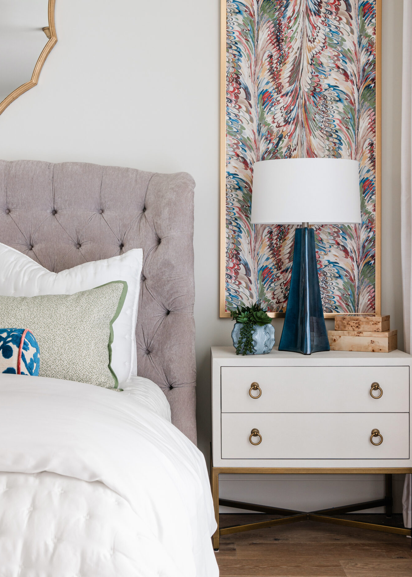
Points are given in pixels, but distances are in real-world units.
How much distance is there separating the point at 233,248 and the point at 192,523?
1231 millimetres

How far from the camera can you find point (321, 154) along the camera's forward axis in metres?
2.28

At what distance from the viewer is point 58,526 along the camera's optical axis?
888 mm

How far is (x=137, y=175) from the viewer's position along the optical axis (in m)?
2.14

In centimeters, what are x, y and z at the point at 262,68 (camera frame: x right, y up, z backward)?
(23, 89, -226)

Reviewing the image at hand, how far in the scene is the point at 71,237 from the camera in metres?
2.14

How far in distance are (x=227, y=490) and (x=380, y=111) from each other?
5.41 feet

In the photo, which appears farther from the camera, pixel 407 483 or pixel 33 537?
pixel 407 483

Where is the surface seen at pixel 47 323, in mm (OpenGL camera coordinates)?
(-452, -99, -1638)

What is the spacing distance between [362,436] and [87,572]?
52.1 inches

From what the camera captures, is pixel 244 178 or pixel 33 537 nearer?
pixel 33 537

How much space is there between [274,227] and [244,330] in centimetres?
50

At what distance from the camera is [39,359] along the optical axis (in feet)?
4.94

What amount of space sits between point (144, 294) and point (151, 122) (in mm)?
718

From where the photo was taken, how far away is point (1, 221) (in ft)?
6.99

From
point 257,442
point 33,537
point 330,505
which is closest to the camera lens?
point 33,537

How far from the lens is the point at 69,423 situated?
1037 millimetres

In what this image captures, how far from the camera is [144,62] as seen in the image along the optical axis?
2257 mm

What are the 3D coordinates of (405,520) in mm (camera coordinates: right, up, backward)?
(735, -853, -2143)

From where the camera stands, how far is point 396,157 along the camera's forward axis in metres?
2.30

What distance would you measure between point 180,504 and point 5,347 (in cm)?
60

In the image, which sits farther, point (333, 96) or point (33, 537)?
point (333, 96)

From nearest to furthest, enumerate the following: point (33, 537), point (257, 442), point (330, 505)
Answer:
point (33, 537), point (257, 442), point (330, 505)
